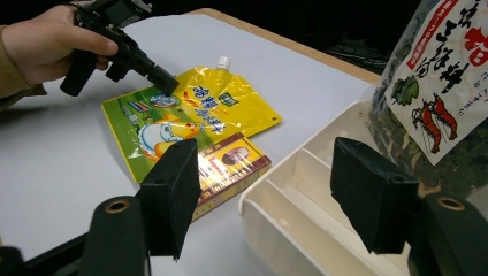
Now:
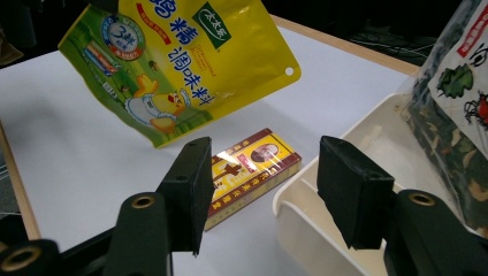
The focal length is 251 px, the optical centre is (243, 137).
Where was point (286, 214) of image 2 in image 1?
[249, 213]
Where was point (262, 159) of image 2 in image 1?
[233, 161]
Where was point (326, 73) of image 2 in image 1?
[299, 81]
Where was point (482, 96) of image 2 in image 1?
[425, 104]
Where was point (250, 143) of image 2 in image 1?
[222, 146]
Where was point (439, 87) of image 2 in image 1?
[392, 96]
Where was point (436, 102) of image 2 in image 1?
[391, 109]
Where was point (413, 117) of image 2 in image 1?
[373, 123]
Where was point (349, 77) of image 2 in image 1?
[320, 85]
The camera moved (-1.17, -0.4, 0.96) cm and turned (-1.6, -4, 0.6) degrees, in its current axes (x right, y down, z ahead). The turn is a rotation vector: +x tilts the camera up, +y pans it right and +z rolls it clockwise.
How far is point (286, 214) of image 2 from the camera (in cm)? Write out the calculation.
In image 1: (249, 213)
Lens distortion: small
Without the rotation = (249, 213) rotated by (1.6, 4, -0.6) degrees = (267, 206)
Shift in x = 267 - 286 = -19 px
Pixels from centre = 267 - 243 = 24 px
Depth = (focal length × move right - pixels from centre × move ahead) / shift = (251 × (-1.17) - 24 × 0.96) / (-19) = (-293.67 - 23.04) / (-19) = -316.71 / (-19) = 16.7 cm
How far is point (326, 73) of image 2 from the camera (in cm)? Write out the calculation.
In image 1: (299, 81)
Lens distortion: small
Without the rotation = (299, 81) rotated by (1.6, 4, -0.6) degrees = (318, 72)
Shift in x = 318 - 326 = -8 px, too small to triangulate
Estimated depth ≈ 41.0 cm
